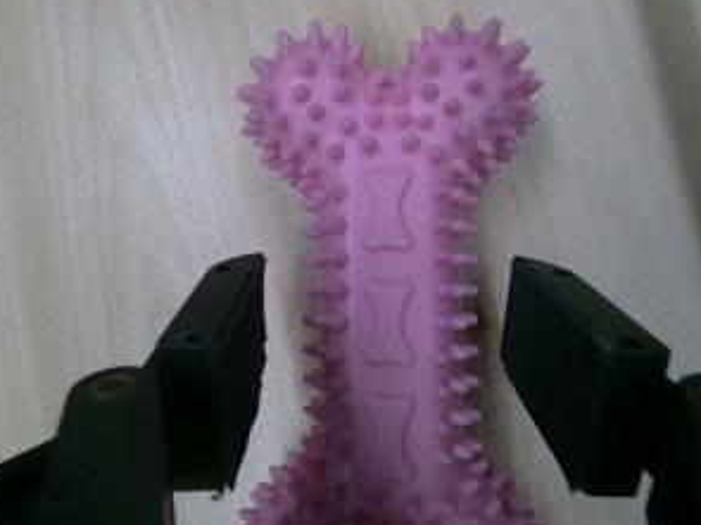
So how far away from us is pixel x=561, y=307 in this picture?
3.0 in
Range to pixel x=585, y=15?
4.8 in
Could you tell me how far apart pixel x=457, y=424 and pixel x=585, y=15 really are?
4.0 in
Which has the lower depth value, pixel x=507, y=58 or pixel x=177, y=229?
Pixel x=507, y=58
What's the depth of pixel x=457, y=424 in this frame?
3.2 in
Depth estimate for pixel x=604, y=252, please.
4.7 in
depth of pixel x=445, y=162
3.9 in
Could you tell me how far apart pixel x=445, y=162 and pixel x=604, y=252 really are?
1.9 in
